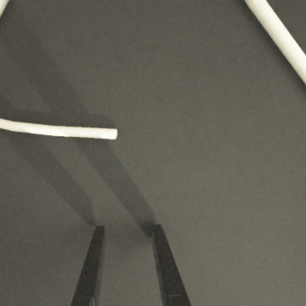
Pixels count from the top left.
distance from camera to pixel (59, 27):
94 mm
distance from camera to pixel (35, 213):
115 mm
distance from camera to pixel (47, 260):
123 mm
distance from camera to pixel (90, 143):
107 mm
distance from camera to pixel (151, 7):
94 mm
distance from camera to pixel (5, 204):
114 mm
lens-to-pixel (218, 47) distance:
99 mm
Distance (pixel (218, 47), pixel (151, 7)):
39 mm
